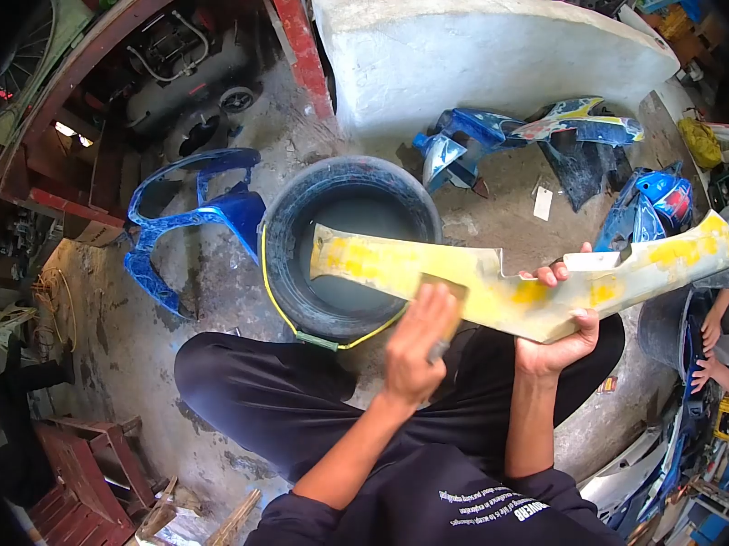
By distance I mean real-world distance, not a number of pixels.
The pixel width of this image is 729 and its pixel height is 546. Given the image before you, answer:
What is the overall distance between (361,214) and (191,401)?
489 mm

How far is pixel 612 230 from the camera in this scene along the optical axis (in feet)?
2.051

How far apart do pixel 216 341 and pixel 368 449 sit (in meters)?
0.242

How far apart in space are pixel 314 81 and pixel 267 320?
637 mm

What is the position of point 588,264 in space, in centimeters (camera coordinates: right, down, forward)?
(25.6, -1.2, 24.7)

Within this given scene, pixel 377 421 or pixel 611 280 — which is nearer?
pixel 611 280

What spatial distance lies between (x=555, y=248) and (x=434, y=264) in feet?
1.880

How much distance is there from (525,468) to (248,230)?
0.653 metres

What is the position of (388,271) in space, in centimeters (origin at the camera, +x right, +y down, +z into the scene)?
(3.3, -0.2, 40.0)

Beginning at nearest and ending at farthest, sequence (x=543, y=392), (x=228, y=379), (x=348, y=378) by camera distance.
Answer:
(x=543, y=392)
(x=228, y=379)
(x=348, y=378)

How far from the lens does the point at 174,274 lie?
776 millimetres

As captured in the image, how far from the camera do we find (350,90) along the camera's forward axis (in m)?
0.452

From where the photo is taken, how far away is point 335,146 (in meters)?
0.743

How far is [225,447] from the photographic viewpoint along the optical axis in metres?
0.709

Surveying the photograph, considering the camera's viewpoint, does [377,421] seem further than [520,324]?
Yes

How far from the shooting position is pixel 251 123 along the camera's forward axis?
2.602ft

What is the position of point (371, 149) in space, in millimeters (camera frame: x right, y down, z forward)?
(17, -326, 693)

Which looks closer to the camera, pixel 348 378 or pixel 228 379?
pixel 228 379

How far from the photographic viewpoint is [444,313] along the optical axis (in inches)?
12.83

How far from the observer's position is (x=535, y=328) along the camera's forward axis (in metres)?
0.265

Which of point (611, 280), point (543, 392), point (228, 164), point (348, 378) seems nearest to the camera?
point (611, 280)

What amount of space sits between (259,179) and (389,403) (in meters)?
0.717

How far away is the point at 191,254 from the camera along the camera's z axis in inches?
30.53
